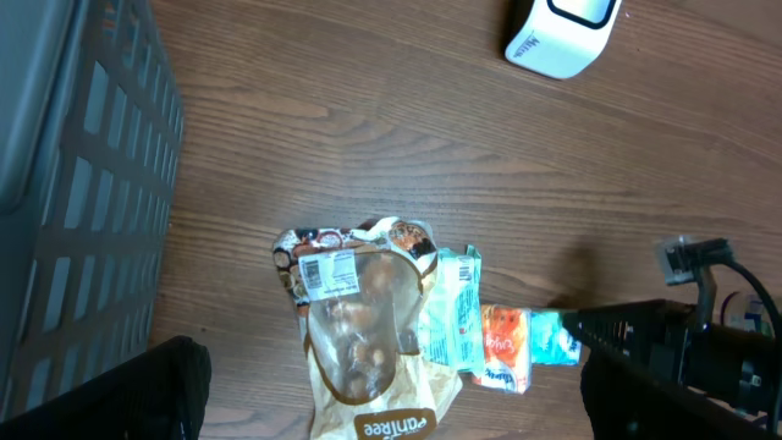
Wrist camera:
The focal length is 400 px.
**Question:** Operator question: is the teal packet at column 449, row 319 to the gripper's left in this view?
**Answer:** no

**Question:** Tell me whether the white barcode label at column 326, row 269 is left or right of the end effector.
**Answer:** left

**Question:** Moving forward 30cm along where it's aimed, does the hand stay short of the white barcode label at column 326, row 269?
**Answer:** no

**Question:** In the direction the gripper is pointing, how far off is the teal packet at column 449, row 319? In centimeters, please.
**Answer:** 22.5cm

